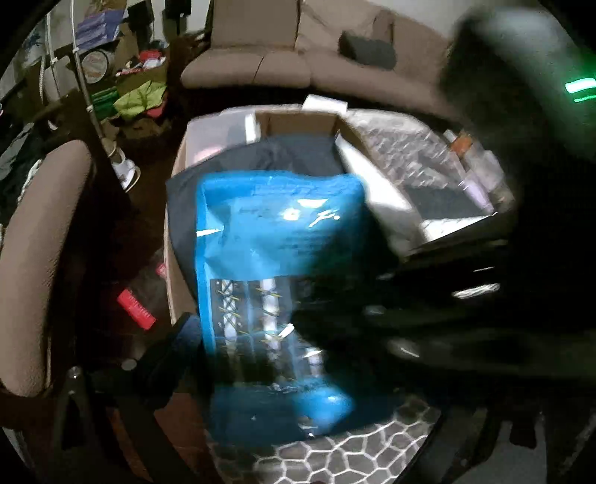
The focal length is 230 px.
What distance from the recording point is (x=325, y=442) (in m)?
0.196

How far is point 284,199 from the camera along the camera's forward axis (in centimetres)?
11.5

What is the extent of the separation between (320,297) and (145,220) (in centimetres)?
91.3

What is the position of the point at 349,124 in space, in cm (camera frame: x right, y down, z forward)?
(6.2, -15.0, 24.2)

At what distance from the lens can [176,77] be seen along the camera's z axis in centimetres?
74.6

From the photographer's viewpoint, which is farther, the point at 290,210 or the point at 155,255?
the point at 155,255

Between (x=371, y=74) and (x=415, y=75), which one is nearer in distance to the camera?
(x=371, y=74)

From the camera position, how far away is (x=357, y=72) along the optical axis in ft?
2.946

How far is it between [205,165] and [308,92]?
1.042 m

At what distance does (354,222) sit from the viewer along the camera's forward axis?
0.124 meters

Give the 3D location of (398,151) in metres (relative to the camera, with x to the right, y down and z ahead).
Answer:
(0.251, -0.246, 0.499)

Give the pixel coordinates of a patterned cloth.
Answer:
(335, 458)

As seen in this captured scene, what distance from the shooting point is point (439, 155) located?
54.0 cm

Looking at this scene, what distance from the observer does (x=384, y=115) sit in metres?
0.555

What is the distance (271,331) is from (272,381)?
28 millimetres

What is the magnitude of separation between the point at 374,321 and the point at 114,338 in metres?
0.823

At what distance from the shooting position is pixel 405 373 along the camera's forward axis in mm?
56

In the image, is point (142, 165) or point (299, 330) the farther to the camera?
point (142, 165)
